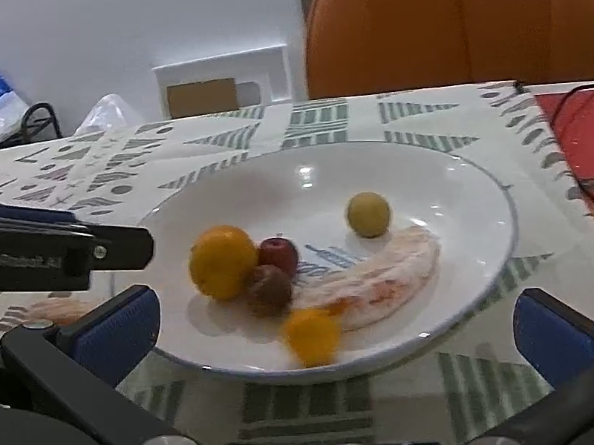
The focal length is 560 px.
[request] If the photo is rotated 180 degrees, on which side of the small red fruit at x=278, y=252 does the green fruit at x=369, y=216 appear, left or right?
[reply] left
[request] If the image were rotated 90 degrees clockwise, would the green fruit at x=369, y=216 be below or above the small orange fruit at x=225, y=252?
[reply] below
